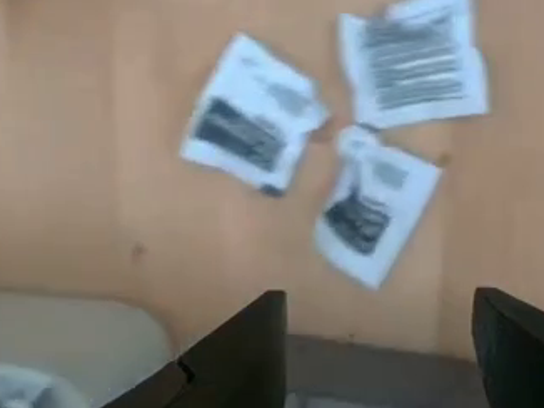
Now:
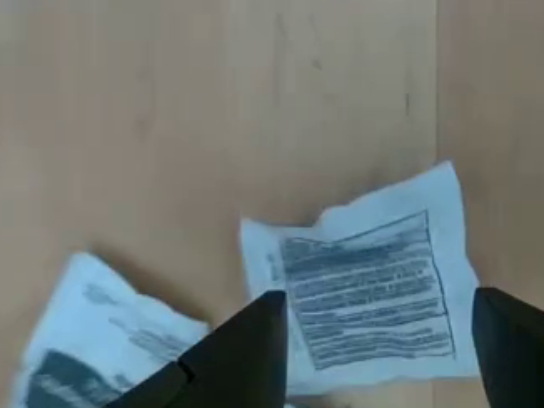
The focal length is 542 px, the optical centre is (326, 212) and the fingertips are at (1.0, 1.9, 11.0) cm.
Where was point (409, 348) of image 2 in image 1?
[438, 92]
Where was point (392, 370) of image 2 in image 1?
[427, 113]
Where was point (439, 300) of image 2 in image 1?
[458, 60]
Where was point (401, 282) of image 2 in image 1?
[434, 49]
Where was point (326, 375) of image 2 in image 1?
[385, 115]
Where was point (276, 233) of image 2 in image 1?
[359, 23]
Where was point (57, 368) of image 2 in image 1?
[220, 109]
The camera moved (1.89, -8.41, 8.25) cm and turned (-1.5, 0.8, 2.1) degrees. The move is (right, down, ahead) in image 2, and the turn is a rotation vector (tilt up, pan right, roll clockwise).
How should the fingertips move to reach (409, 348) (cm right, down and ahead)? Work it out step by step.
Match in image 1: (438, 92)
Lens distortion: small
Corrected for the turn = (438, 92) rotated by (1.5, -0.8, -2.1) degrees = (426, 73)
Shift in y = 73 - 348 = -275 px
Pixels from centre = 73 - 212 = -139 px
Depth = (focal length * move down - pixels from centre * move ahead) / shift = (542 * (-8.41) - (-139) * 8.25) / (-275) = (-4558.22 - (-1146.75)) / (-275) = -3411.47 / (-275) = 12.4 cm
Right of the camera = (x - centre x) * depth / focal length = (409 - 326) * 12.4 / 542 = 1.9 cm
Down from the camera = (y - centre y) * depth / focal length = (348 - 212) * 12.4 / 542 = 3.1 cm
From the fingertips = (right, down, depth) - fingertips = (1.9, 3.1, 12.4) - (1.0, 1.9, 11.0) = (0.9, 1.2, 1.4) cm
Would closing now pinch that exact spot? maybe
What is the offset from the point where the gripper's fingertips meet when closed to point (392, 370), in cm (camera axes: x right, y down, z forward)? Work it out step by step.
Match in image 1: (427, 113)
Lens distortion: small
Corrected for the turn = (427, 113) rotated by (1.5, -0.8, -2.1) degrees = (416, 95)
Shift in y = 95 - 370 = -275 px
Pixels from centre = 95 - 212 = -117 px
Depth = (focal length * move down - pixels from centre * move ahead) / shift = (542 * (-8.41) - (-117) * 8.25) / (-275) = (-4558.22 - (-965.25)) / (-275) = -3592.97 / (-275) = 13.1 cm
Right of the camera = (x - centre x) * depth / focal length = (392 - 326) * 13.1 / 542 = 1.6 cm
Down from the camera = (y - centre y) * depth / focal length = (370 - 212) * 13.1 / 542 = 3.8 cm
From the fingertips = (right, down, depth) - fingertips = (1.6, 3.8, 13.1) - (1.0, 1.9, 11.0) = (0.6, 1.9, 2.1) cm
Would closing now pinch that exact spot? no
